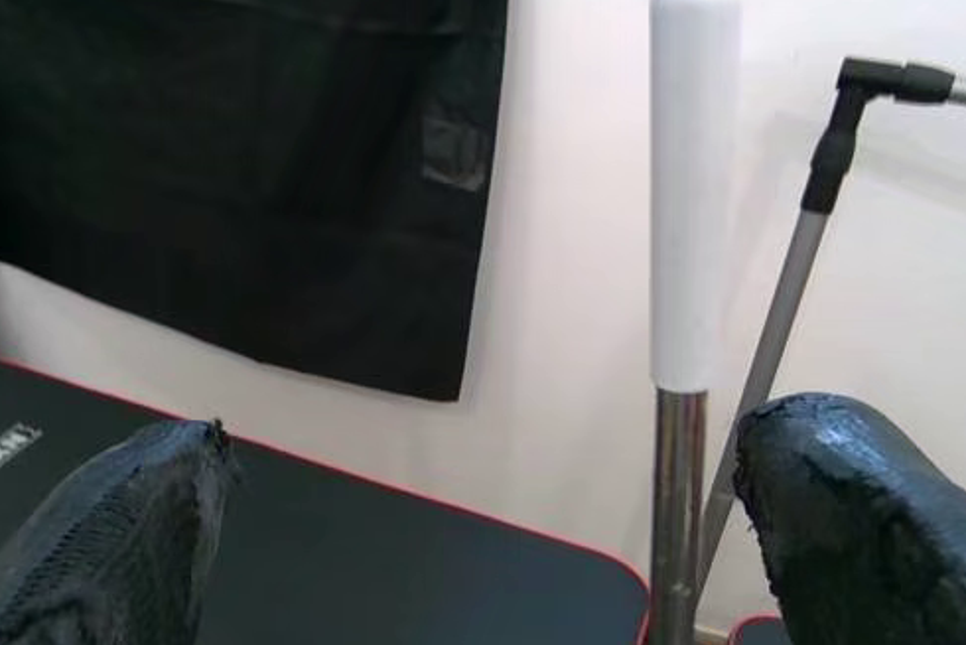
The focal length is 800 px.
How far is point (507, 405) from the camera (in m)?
0.85
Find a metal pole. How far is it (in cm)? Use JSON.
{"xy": [683, 413], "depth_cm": 26.0}
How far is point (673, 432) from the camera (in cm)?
26.6
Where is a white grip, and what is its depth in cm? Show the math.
Position in the image: (704, 24)
Opposite edges: (653, 174), (730, 174)
Apparent span = 730 - 653 = 77 px
Physical span: about 2.0 cm
Depth = focal length * physical span / apparent span = 800 * 2.0 / 77 = 20.8 cm
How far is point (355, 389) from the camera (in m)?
0.90
